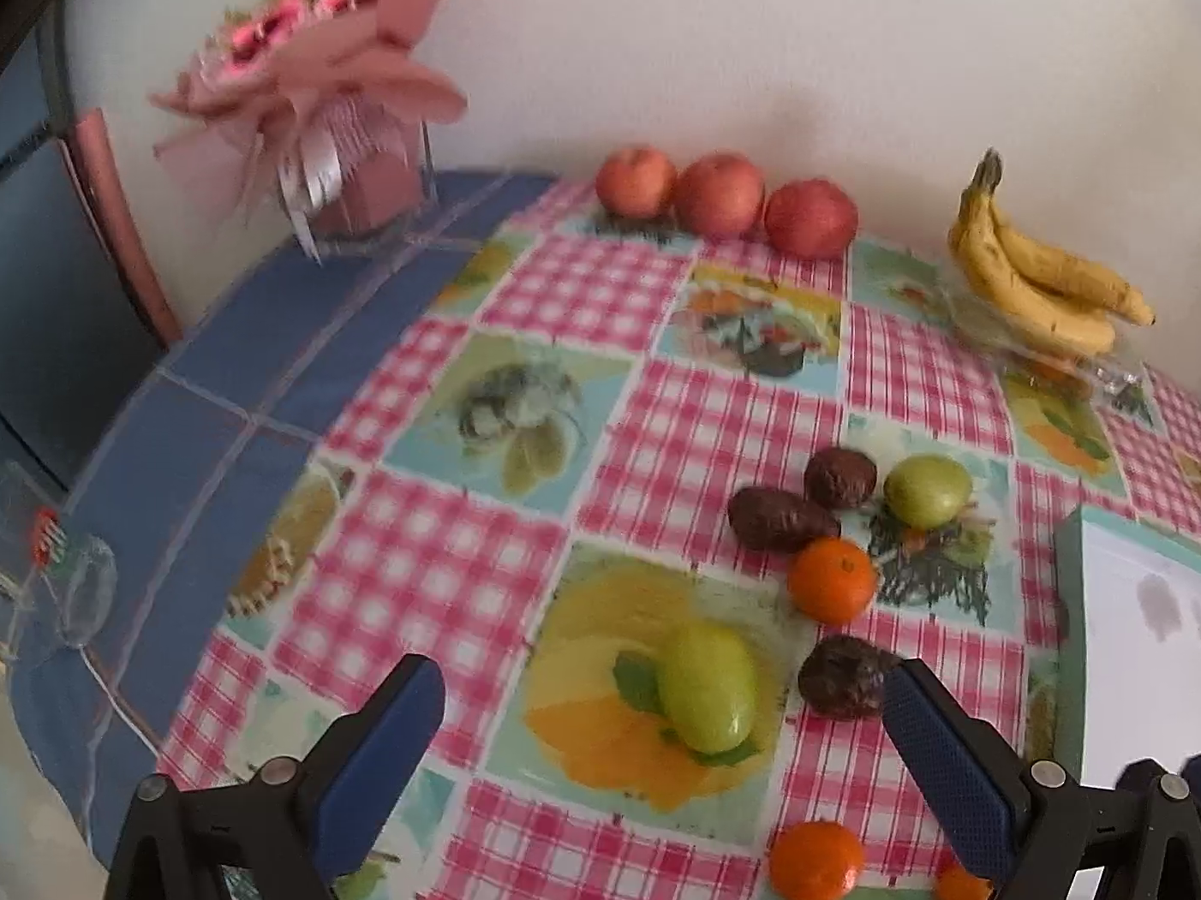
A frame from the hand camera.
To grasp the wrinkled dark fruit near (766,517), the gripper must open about 1 inch.
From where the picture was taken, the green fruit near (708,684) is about 7 inches away.
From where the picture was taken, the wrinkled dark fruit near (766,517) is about 8 inches away.
